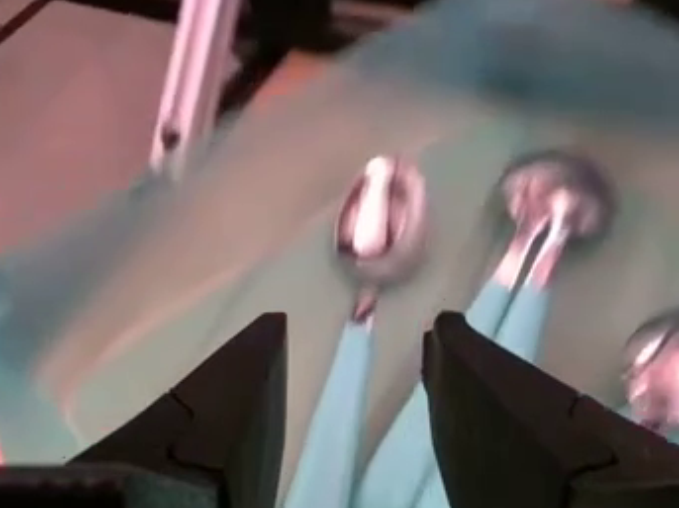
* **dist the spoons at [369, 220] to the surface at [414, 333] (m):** 0.05
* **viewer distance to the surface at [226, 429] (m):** 0.07
